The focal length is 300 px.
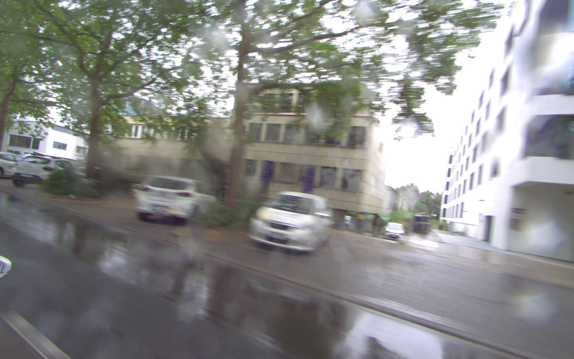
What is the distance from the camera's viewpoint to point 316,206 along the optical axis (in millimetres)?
8001

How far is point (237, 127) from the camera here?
31.7 feet

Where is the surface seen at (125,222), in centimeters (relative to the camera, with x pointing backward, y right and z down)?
(-824, -455, 94)

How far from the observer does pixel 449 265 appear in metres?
8.65

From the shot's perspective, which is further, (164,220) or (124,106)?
(124,106)

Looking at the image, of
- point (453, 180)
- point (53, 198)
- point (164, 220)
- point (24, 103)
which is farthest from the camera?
point (453, 180)

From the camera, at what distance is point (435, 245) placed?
1447cm

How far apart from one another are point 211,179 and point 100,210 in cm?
1460

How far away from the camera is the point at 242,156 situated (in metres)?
9.65

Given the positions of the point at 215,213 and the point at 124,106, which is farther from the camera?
the point at 124,106

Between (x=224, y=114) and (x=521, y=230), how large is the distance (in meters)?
18.4

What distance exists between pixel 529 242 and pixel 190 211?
18.6 m

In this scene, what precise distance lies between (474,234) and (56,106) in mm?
36760

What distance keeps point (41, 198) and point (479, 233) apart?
31.0 m

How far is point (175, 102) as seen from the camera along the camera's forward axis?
16.9 metres

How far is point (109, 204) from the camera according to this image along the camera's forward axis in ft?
39.0

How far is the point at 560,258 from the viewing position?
52.6ft

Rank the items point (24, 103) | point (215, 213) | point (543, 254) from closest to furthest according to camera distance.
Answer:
point (215, 213)
point (543, 254)
point (24, 103)

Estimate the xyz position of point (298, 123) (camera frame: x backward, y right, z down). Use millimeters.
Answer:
(-16162, 539, -3356)

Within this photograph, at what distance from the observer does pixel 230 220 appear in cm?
863

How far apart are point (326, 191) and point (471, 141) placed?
96.8 ft

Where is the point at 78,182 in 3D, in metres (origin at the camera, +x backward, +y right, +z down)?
(-11.87, -8.45, -0.18)

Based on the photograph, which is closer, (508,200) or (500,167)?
(508,200)
